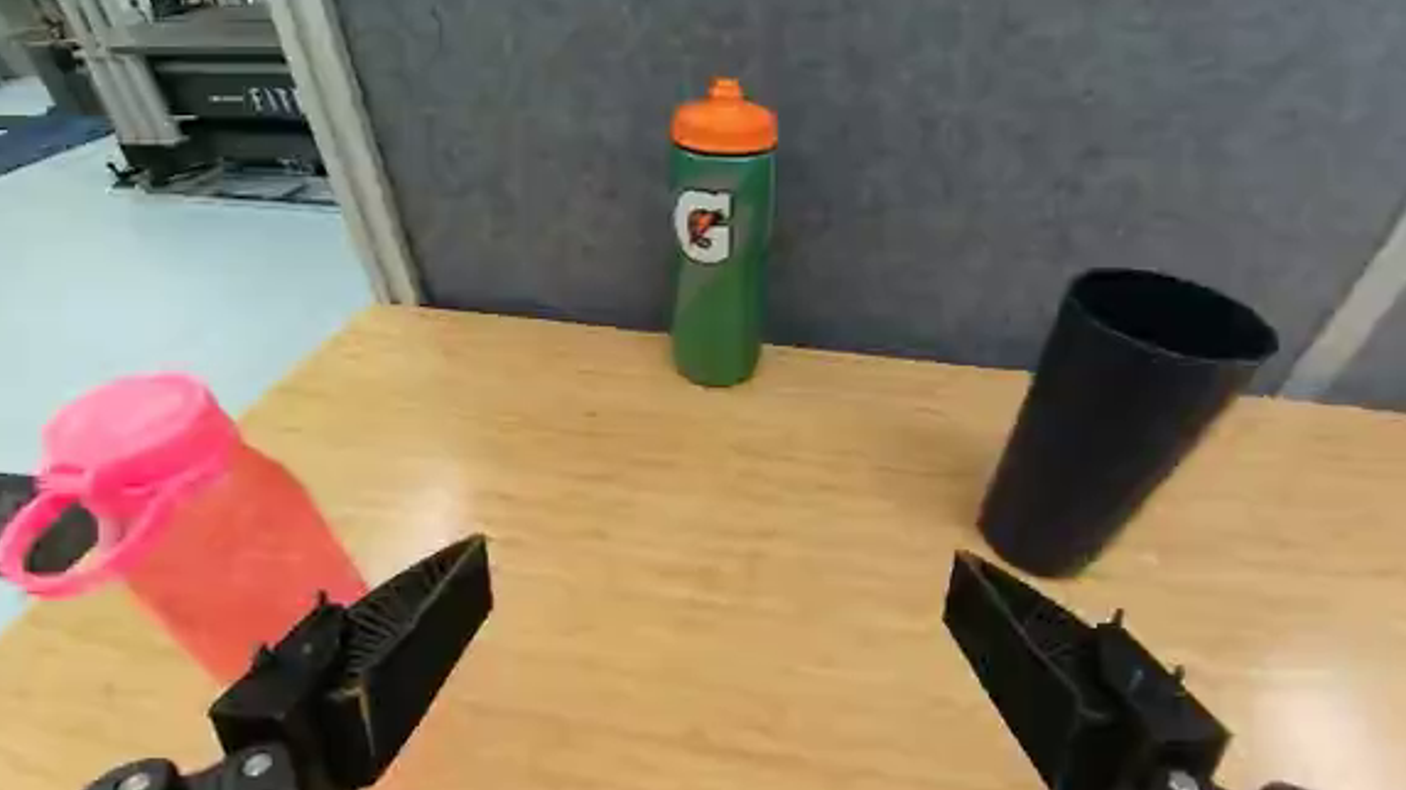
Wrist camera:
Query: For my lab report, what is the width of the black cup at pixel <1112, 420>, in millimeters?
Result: 86 mm.
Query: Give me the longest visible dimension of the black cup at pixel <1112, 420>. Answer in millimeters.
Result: 178 mm.
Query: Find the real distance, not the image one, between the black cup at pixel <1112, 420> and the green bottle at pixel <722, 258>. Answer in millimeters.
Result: 259 mm.
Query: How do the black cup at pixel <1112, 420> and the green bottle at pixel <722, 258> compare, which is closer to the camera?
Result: The black cup.
